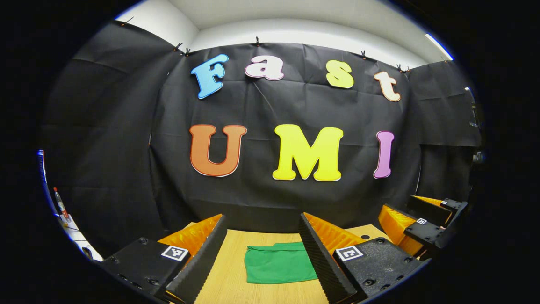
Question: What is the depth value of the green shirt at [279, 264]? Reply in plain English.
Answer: It's 42.0 cm away.

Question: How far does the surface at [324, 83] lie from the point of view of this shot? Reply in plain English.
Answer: Roughly 72.9 cm from the viewpoint.

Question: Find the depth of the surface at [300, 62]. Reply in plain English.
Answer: I'd estimate 72.5 cm.

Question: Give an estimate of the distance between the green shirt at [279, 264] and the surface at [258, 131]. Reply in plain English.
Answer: It's about 68.6 cm.

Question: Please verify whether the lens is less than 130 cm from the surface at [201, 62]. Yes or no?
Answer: Yes.

